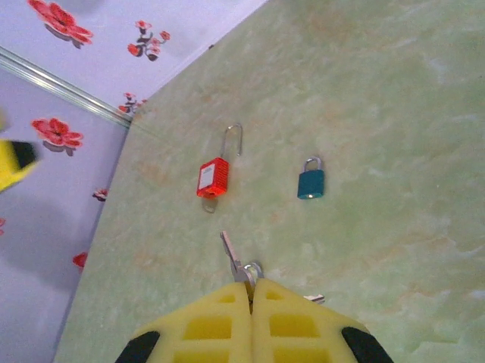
the small blue padlock at (311, 181) width (real) ... 0.02 metres
the red padlock at (214, 172) depth value ... 0.38 metres
